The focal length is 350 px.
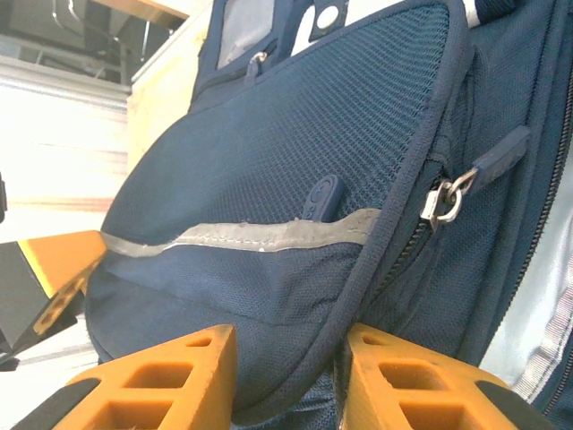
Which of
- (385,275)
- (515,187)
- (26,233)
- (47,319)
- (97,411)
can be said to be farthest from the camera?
(26,233)

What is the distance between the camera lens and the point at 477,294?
102 mm

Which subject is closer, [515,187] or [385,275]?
[385,275]

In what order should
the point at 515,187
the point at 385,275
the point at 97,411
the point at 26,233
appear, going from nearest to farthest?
the point at 97,411, the point at 385,275, the point at 515,187, the point at 26,233

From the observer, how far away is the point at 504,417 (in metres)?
0.054

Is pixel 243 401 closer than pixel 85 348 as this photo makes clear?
Yes

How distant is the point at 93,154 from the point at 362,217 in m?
0.784

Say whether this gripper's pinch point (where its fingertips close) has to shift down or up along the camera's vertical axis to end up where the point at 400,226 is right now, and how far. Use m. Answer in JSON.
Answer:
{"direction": "up", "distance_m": 0.031}

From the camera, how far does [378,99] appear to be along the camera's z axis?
10.2 centimetres

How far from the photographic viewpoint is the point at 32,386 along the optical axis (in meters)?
0.652

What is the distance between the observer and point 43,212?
67.4cm

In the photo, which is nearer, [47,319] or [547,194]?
[547,194]

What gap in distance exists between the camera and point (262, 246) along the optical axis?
0.104 m

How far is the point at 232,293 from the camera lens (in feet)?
0.347

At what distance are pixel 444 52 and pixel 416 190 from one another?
0.040m

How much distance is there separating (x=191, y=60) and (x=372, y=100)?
0.503 metres

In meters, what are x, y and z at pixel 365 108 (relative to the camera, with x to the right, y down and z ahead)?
(0.024, -0.031, 0.104)

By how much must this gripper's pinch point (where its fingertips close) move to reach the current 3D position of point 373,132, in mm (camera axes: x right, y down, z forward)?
(24, -56, 3)

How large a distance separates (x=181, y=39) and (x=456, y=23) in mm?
561

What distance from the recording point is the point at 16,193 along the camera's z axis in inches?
25.53

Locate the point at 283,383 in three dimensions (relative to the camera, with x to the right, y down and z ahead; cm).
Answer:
(0.0, 3.7, 7.7)

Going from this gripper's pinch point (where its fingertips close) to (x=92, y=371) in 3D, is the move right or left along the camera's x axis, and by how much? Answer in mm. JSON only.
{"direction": "left", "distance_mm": 37}

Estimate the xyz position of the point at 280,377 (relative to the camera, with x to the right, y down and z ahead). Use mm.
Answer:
(-1, 37, 78)

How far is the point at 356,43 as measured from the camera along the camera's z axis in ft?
0.402

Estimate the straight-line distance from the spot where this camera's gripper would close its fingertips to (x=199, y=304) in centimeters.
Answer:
3.9

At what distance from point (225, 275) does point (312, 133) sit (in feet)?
0.179

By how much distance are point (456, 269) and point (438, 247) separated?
14 millimetres
